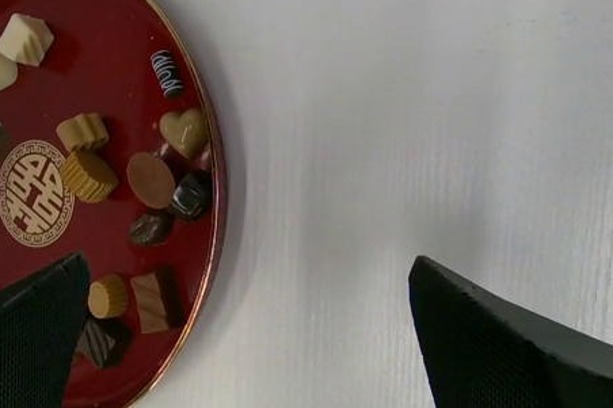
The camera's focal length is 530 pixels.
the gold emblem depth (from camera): 35 centimetres
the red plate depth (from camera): 32 centimetres
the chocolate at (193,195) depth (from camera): 27 centimetres
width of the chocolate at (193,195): 2 centimetres
